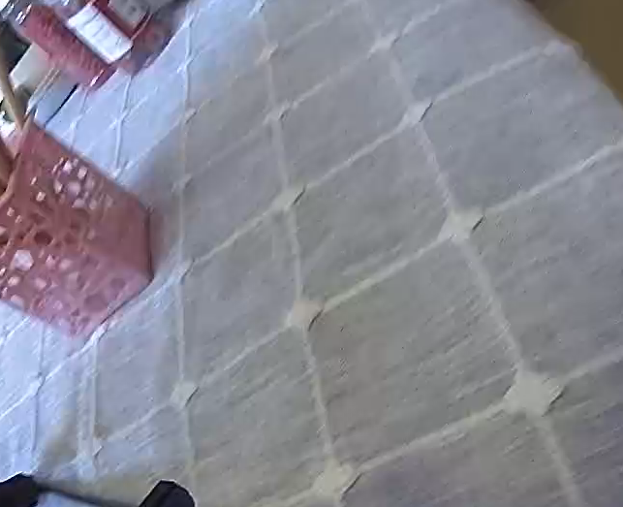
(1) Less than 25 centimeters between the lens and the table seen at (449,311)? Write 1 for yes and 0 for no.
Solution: 1
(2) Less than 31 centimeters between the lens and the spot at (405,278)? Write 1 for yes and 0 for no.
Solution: 1
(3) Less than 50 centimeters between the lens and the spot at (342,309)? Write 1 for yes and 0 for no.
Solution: 1
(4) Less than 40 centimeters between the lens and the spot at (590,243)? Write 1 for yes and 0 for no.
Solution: 1
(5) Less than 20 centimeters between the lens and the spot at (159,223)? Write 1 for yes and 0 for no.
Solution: 0
